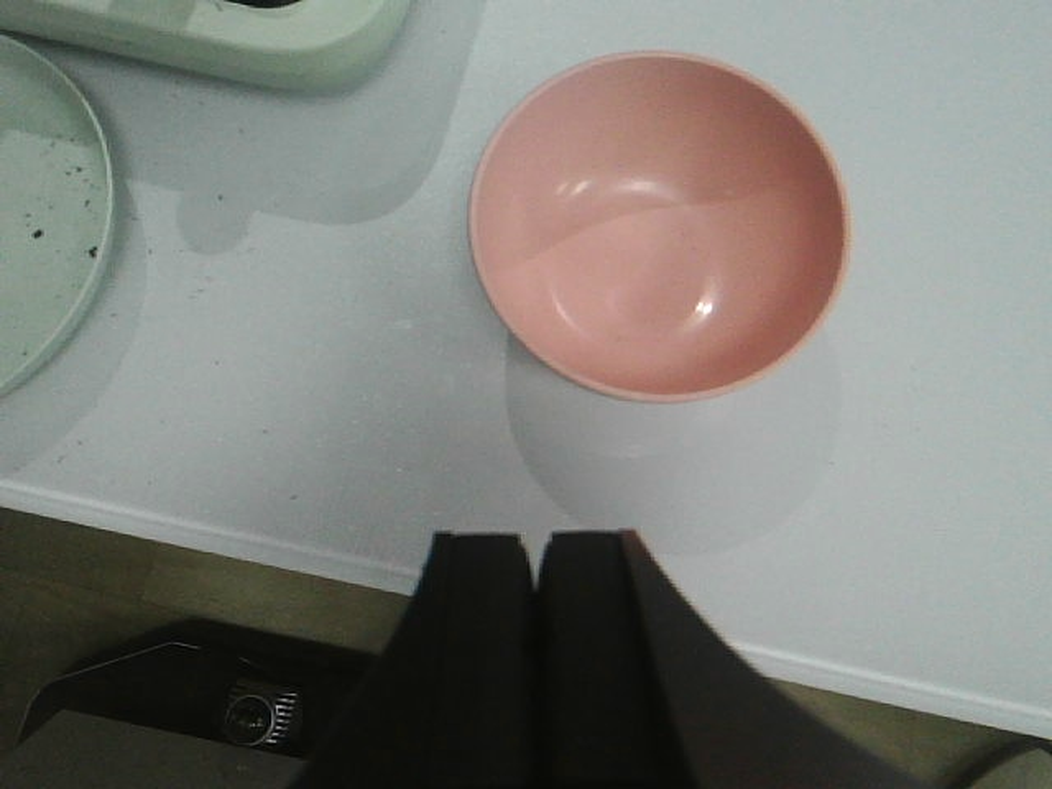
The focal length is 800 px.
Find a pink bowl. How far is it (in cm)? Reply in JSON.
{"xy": [659, 212], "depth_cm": 33.5}
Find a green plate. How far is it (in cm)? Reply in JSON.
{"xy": [56, 173], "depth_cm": 35.1}
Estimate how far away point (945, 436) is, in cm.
32.4
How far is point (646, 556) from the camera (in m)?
0.10
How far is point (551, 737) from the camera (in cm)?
7.8
